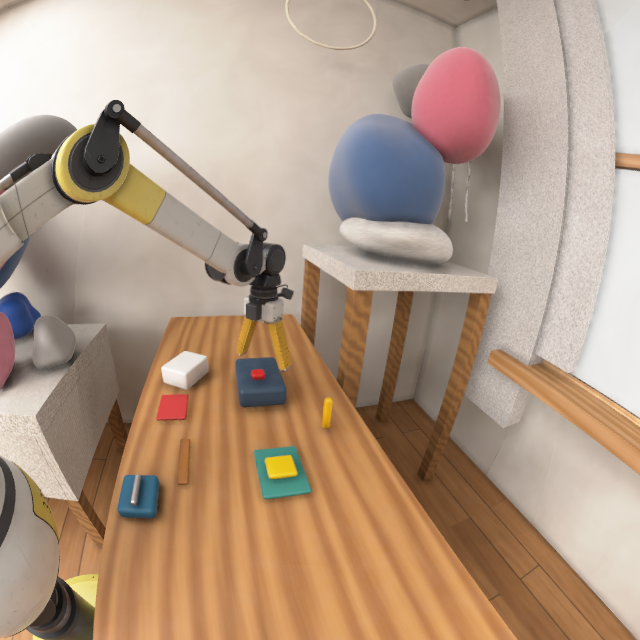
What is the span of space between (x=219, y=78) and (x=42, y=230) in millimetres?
1131

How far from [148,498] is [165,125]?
4.726ft

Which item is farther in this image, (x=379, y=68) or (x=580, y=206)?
(x=379, y=68)

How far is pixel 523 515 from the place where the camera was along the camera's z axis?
1095 mm

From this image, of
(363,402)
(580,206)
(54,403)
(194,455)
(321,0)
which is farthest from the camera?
(363,402)

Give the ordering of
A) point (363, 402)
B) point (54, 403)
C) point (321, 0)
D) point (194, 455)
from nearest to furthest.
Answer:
point (194, 455) < point (54, 403) < point (321, 0) < point (363, 402)

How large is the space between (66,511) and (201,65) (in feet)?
6.996

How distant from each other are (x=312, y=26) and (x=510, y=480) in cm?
250.9

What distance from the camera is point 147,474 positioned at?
1.603 feet

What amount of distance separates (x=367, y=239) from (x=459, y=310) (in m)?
0.900

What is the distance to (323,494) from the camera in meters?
0.511

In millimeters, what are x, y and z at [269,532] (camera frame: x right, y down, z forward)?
(-82, 344, 421)

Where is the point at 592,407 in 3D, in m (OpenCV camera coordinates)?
(0.893, 0.287, 0.721)

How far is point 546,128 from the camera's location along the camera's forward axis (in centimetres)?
78.8

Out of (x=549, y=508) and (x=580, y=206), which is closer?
(x=580, y=206)

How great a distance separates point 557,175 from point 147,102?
1724 mm

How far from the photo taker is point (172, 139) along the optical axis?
1149 mm

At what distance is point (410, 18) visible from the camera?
3.850 feet

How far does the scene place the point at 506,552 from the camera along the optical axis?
918 millimetres

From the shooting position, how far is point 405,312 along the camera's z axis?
1.606 m

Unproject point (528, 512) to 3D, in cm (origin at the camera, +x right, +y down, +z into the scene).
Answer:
(100.7, 92.9, 107.0)

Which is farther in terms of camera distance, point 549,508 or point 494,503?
point 494,503

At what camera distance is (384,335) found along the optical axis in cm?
185.0
